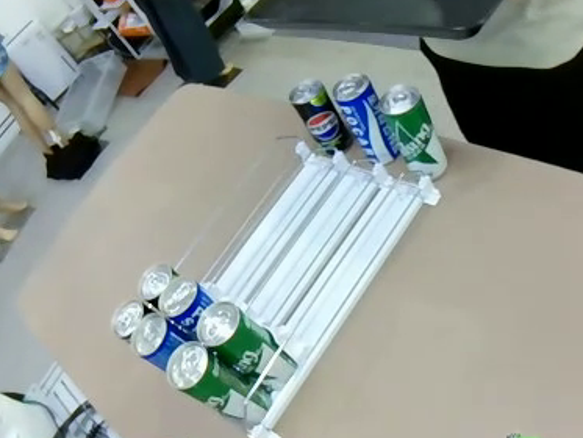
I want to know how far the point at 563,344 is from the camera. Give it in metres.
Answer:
That's 0.527 metres.
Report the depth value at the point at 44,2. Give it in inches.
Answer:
I'd say 157.4 inches.
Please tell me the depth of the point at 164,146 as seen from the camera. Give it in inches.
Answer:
Looks like 43.7 inches.
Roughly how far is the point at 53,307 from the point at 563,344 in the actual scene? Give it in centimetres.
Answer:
approx 85.7 centimetres
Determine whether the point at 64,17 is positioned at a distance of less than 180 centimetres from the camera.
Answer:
No.
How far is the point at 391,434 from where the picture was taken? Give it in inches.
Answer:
Its depth is about 22.1 inches.
